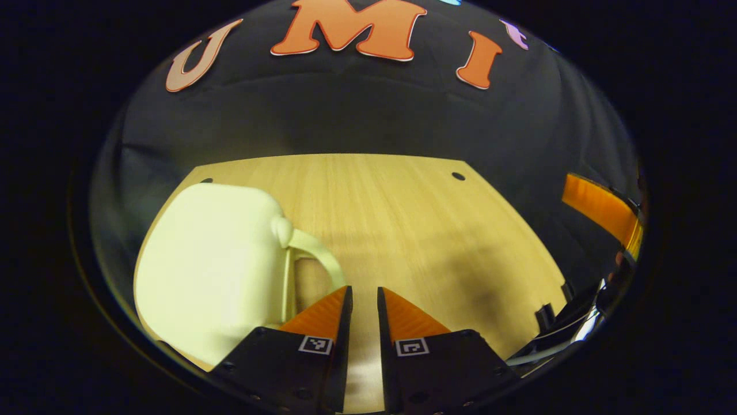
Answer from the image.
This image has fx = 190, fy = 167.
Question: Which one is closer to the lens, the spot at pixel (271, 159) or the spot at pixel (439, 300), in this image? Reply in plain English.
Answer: Out of the spot at pixel (271, 159) and the spot at pixel (439, 300), closest to the camera is the spot at pixel (439, 300).

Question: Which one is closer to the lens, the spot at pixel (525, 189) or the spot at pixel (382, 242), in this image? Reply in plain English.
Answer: Out of the spot at pixel (525, 189) and the spot at pixel (382, 242), closest to the camera is the spot at pixel (382, 242).

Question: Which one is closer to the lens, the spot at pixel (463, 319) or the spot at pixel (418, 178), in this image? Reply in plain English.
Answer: Out of the spot at pixel (463, 319) and the spot at pixel (418, 178), closest to the camera is the spot at pixel (463, 319).

